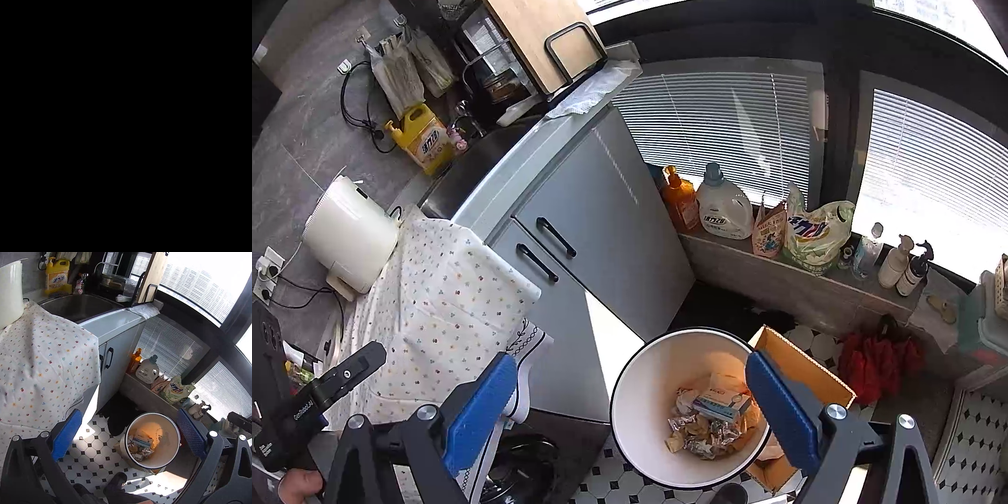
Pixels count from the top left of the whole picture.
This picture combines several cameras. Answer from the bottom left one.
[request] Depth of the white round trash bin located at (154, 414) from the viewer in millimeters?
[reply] around 480 mm
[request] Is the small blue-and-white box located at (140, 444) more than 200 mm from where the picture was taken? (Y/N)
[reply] Y
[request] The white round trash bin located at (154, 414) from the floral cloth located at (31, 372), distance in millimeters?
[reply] around 460 mm
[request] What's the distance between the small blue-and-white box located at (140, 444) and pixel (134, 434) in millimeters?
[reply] around 74 mm
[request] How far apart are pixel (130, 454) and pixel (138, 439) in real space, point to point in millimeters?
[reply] around 239 mm
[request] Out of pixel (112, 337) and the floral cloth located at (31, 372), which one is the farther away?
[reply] pixel (112, 337)
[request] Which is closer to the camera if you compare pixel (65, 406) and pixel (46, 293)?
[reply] pixel (65, 406)
